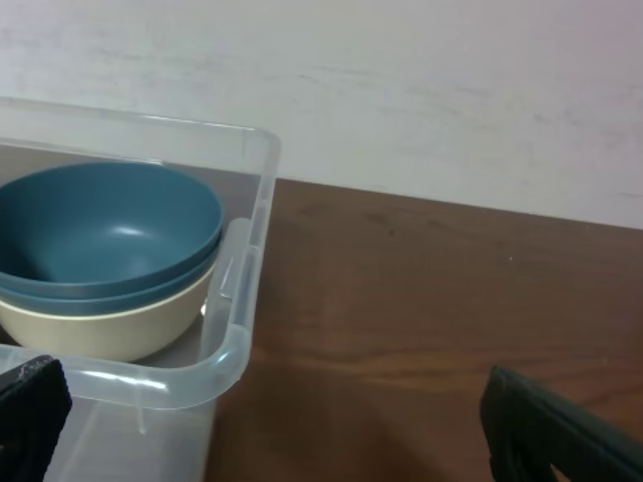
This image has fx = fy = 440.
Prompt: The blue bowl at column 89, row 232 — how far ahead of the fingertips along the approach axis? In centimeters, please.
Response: Around 25.2 cm forward.

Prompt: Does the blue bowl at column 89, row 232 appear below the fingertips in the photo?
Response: No.

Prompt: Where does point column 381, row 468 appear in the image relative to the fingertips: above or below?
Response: In the image, point column 381, row 468 is below the fingertips.

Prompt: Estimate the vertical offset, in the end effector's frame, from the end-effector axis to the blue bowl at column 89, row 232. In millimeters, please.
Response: Move 71 mm down.

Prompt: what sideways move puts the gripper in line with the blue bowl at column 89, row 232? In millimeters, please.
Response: 148 mm to the left, approximately.

